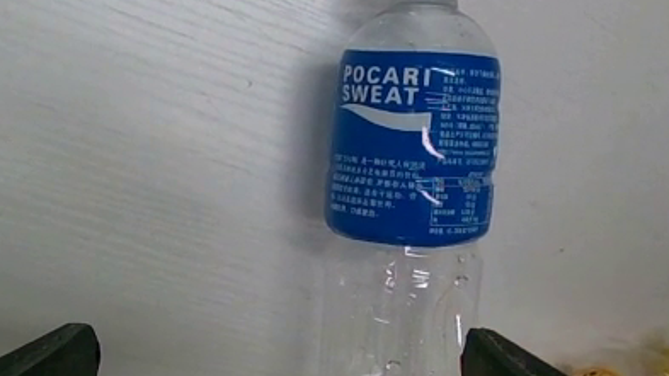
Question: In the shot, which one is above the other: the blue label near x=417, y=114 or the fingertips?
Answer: The blue label near x=417, y=114.

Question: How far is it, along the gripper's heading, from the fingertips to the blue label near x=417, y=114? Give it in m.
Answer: About 0.101 m.

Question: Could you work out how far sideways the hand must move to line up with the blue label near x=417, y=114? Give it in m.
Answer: 0.044 m right.

